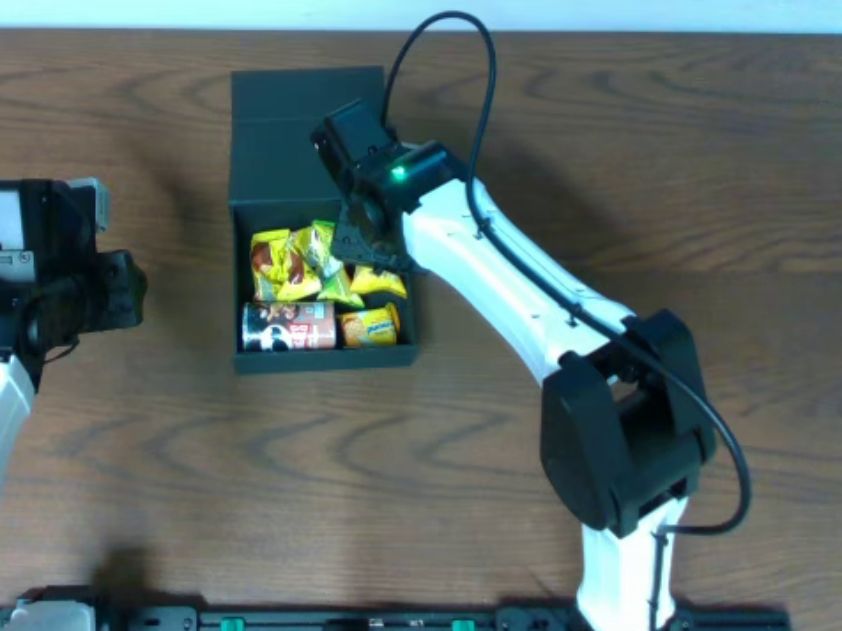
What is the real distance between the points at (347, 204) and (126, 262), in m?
0.229
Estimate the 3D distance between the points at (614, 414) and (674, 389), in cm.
4.4
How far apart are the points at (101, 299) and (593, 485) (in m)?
0.413
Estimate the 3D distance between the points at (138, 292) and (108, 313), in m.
0.068
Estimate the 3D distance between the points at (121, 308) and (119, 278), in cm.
2.6
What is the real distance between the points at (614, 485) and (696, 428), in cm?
6.6
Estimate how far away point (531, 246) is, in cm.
54.3
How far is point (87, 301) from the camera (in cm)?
65.2
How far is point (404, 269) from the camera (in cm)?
78.5
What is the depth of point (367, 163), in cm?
66.6
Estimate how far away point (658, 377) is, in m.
0.516
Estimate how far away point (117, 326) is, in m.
0.688
